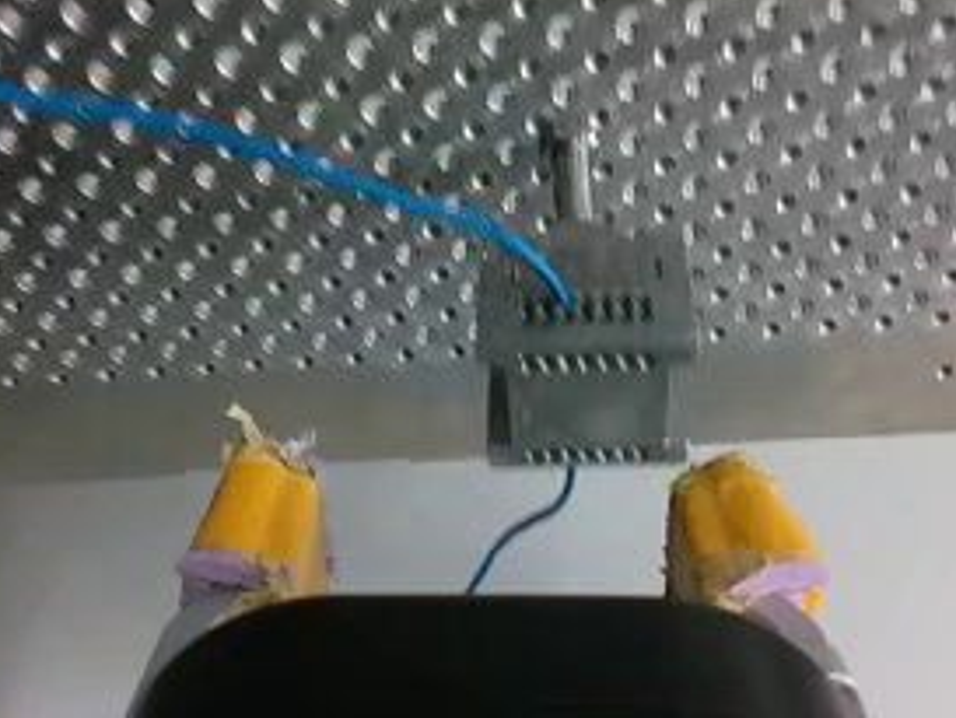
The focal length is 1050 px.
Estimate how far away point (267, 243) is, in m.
0.374
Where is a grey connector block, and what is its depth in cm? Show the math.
Location: (586, 359)
Edge pixels: (585, 225), (590, 459)
Size in the image = sqrt((590 - 585)^2 + (459 - 225)^2) = 234 px
Real size: about 5.2 cm
Distance from the camera = focal length * real size / size in the image = 1050 * 5.2 / 234 = 23.3 cm
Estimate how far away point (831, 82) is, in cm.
32.0
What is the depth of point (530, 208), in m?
0.357
